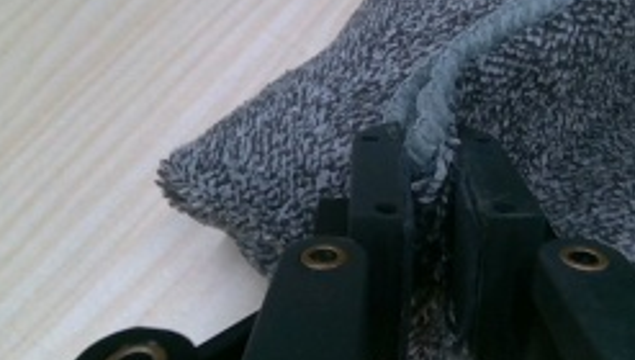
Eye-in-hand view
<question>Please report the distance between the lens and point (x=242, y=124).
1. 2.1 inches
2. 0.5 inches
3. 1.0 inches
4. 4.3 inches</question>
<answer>4</answer>
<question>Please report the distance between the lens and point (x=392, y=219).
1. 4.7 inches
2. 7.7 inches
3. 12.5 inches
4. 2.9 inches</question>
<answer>4</answer>
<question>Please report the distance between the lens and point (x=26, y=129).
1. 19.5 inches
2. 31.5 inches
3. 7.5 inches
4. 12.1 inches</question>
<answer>3</answer>
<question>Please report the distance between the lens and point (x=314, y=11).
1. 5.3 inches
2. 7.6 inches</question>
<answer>2</answer>
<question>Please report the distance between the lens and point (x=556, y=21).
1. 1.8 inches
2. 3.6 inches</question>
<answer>2</answer>
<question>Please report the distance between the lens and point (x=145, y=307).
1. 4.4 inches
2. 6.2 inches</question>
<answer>2</answer>
